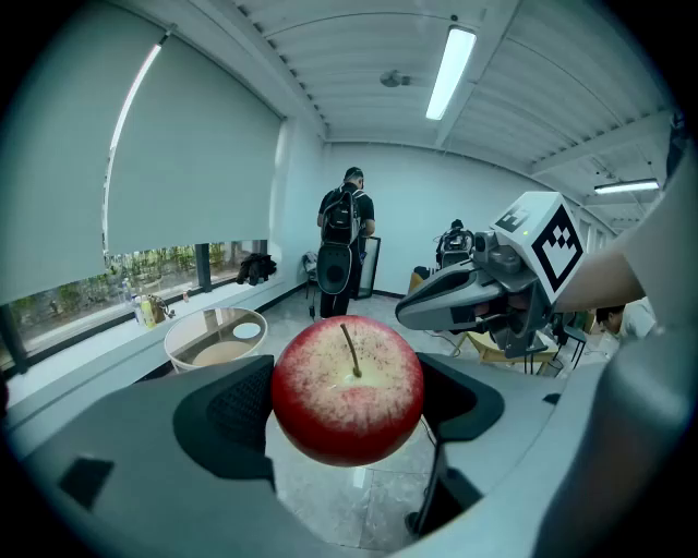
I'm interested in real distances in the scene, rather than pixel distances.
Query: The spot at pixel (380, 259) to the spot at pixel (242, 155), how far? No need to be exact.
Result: 2.6 m
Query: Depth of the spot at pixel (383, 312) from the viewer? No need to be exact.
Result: 2.5 m
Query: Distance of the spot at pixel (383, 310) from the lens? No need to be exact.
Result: 2.6 m
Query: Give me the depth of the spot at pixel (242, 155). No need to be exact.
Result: 1.4 m
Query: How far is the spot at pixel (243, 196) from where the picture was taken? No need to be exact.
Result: 1.6 m
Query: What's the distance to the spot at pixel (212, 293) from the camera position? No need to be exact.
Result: 1.4 m
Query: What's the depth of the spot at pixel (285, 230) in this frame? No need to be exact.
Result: 2.2 m
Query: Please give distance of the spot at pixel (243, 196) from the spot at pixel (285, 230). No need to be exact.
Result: 0.7 m
